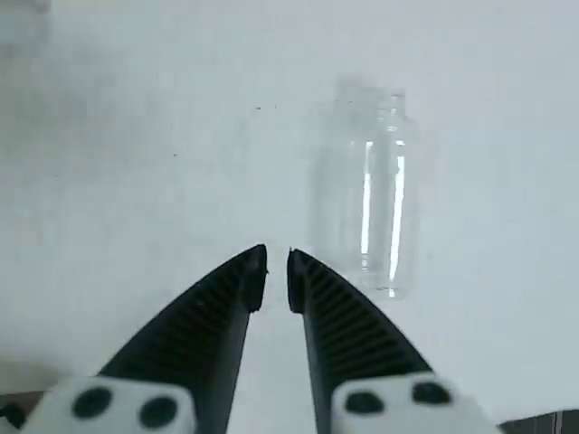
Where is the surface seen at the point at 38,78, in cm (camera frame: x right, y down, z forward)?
(-13.0, -7.0, 20.5)

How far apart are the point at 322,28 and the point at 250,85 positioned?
5.1cm

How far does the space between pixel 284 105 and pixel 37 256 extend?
0.514 ft

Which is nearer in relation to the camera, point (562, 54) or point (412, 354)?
point (412, 354)

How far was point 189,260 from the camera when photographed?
0.234 metres

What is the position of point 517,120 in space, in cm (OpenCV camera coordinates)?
(13.6, -6.0, 25.3)

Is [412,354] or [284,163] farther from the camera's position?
[284,163]

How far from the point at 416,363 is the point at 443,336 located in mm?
203

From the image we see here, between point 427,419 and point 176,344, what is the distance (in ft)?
0.178

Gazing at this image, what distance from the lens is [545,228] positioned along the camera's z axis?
271 millimetres

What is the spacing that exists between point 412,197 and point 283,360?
0.129 meters

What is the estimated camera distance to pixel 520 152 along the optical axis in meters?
0.257

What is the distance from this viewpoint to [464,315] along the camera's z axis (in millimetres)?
271

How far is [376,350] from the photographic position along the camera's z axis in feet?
0.300

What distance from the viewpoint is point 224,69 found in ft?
0.716

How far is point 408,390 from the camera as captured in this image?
0.251 ft

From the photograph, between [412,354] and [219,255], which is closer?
[412,354]

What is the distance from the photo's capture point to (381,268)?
0.254 metres

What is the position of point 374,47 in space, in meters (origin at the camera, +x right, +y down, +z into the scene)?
(0.044, -0.096, 0.231)

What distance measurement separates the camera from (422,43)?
9.22 inches

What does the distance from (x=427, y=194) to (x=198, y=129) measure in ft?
0.461
